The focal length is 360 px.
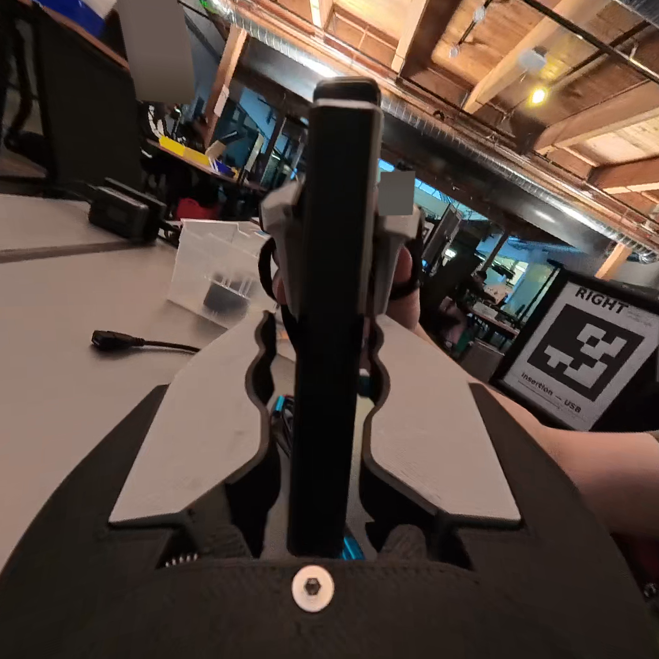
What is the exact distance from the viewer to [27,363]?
0.243 metres

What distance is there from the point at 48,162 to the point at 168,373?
0.718m

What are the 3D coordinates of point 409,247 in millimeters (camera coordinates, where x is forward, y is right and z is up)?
(204, 45, 47)

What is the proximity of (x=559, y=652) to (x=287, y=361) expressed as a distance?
419 millimetres

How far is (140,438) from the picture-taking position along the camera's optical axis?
0.076m

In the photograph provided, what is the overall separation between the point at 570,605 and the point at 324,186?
0.112 meters

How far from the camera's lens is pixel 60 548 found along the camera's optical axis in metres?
0.056

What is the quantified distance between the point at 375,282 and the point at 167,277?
1.476 feet

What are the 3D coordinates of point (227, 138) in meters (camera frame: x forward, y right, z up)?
(4.401, -1.254, 2.336)

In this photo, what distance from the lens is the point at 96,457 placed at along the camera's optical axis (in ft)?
0.235

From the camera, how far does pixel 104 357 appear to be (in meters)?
0.289

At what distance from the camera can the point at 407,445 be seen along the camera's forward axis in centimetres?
7.5

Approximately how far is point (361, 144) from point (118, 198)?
601mm

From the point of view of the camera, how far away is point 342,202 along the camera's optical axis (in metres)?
0.114

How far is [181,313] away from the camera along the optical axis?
0.432 meters

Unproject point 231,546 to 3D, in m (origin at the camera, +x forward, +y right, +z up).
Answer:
(0.056, -0.016, -0.035)

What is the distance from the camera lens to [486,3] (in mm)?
3532
